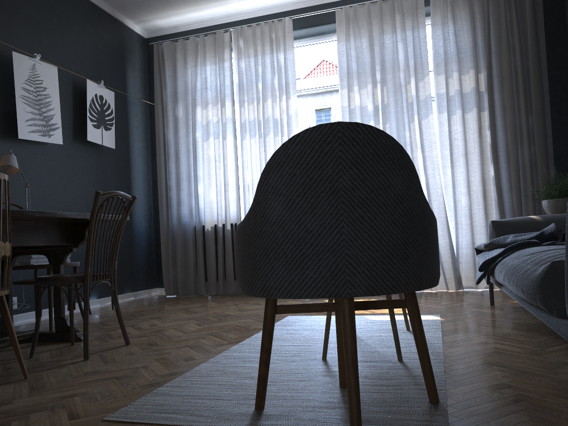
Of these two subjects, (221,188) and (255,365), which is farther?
(221,188)

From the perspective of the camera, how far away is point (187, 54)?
5.35 m

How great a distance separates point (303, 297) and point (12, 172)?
257cm

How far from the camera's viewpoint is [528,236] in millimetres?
2748

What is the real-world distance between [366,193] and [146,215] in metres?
4.51

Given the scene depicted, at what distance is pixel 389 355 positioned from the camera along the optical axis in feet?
6.91

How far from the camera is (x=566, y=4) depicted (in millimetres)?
4408

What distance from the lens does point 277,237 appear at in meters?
1.35

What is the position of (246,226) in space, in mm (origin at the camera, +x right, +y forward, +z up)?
(-110, 1450, -17)

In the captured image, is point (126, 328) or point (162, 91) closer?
point (126, 328)

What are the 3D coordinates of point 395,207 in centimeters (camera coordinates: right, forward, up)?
(30, 132, 4)

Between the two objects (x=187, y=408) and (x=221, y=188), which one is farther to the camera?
(x=221, y=188)

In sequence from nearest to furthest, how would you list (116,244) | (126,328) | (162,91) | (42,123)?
(116,244), (126,328), (42,123), (162,91)

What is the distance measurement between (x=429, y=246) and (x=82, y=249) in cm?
377

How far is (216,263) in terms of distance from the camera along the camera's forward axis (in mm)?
5169

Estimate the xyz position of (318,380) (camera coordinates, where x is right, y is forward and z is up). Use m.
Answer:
(0.13, 1.79, -0.58)

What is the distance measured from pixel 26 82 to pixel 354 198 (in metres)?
3.48

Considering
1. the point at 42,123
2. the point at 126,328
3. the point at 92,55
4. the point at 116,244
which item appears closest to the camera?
the point at 116,244

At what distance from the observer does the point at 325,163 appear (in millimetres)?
1274

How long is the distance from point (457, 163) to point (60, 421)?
3.86 metres

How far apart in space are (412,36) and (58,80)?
3.23 meters

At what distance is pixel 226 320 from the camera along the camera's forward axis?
335cm

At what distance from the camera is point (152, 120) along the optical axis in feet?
18.4
